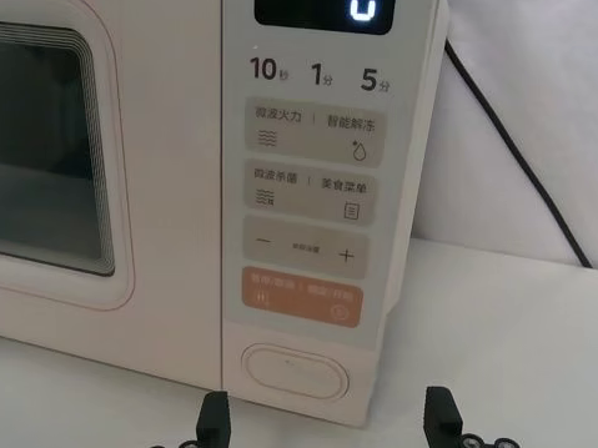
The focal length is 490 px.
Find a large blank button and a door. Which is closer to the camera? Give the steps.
Large blank button: at (295, 373), depth ~ 25.1 cm
Door: at (156, 126), depth ~ 21.5 cm
Depths: 21.5 < 25.1
Closer to the camera: door
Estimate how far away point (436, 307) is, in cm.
39.7
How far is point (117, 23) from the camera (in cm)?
20.0
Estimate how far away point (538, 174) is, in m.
0.45
